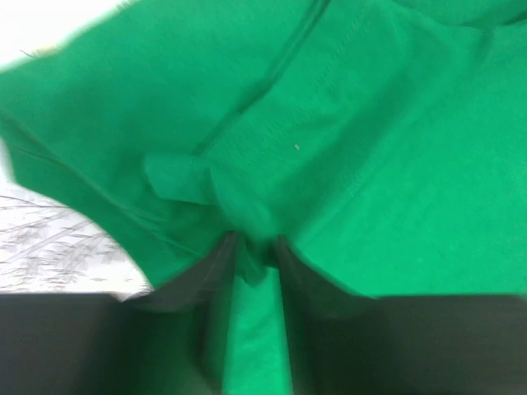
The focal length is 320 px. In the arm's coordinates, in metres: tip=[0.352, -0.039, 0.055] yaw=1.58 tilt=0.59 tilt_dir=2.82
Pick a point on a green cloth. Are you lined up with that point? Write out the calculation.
Green cloth: at (356, 127)
Going straight down, the gripper lands at: (249, 230)
Gap right in the image ≈ 0.058 m
Gap up in the image ≈ 0.047 m
Image right, in the arm's axes = (cos(yaw), sin(yaw)) = (cos(1.58), sin(1.58)) = (-0.009, 1.000)
Image up, in the arm's axes = (-sin(yaw), cos(yaw)) = (-1.000, -0.009)
Move = gap right * image right + gap up * image up = 0.058 * (-0.009, 1.000) + 0.047 * (-1.000, -0.009) = (-0.048, 0.058) m
Goal = tip + move = (0.352, -0.039) + (-0.048, 0.058) = (0.304, 0.019) m
Length of the move = sqrt((-0.048)^2 + 0.058^2) = 0.075 m
Lined up (within 0.02 m)? 0.075 >= 0.02, so no
